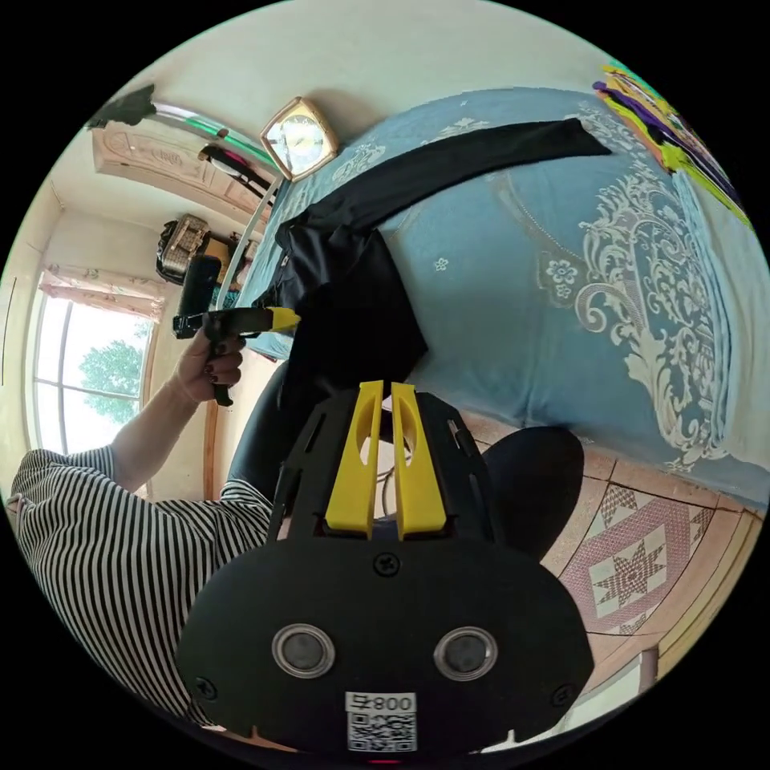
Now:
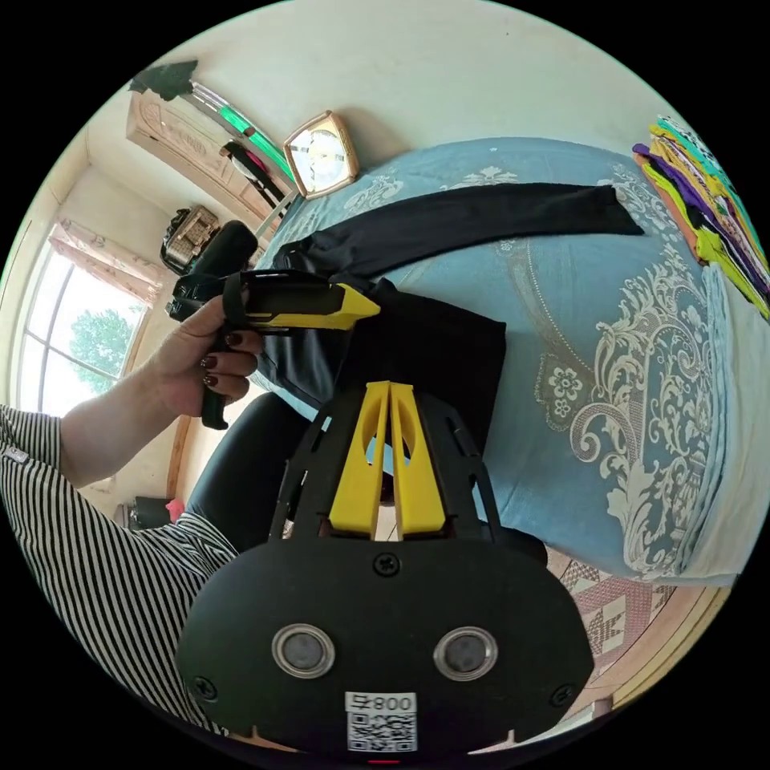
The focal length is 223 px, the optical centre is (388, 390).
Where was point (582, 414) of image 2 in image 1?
[583, 293]
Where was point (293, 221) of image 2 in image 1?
[285, 203]
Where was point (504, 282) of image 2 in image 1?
[492, 205]
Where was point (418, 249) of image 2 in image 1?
[411, 195]
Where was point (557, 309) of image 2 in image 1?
[542, 217]
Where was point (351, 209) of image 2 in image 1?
[340, 179]
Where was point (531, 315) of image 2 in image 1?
[520, 225]
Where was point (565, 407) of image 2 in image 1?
[565, 290]
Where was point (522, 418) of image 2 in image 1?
[529, 303]
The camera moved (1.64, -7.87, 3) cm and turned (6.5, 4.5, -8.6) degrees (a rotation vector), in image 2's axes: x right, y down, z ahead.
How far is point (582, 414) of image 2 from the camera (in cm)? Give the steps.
In image 1: (583, 293)
Lens distortion: too large to triangulate
Estimated depth ≈ 17.8 cm
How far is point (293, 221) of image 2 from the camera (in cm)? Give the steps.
In image 1: (285, 203)
Lens distortion: too large to triangulate
Estimated depth ≈ 76.4 cm
